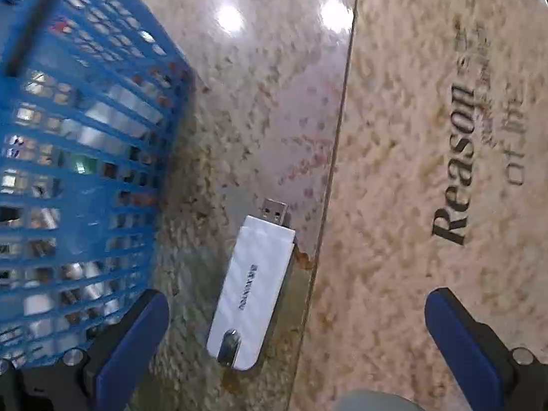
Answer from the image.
Prompt: check: width of the white USB stick < 7 centimeters?
Response: yes

Prompt: At what distance from the camera does the bench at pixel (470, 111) appear?
Response: 16.8 centimeters

Prompt: What's the spatial distance between the bench and the white USB stick at pixel (252, 293)?
Response: 17.5 centimeters

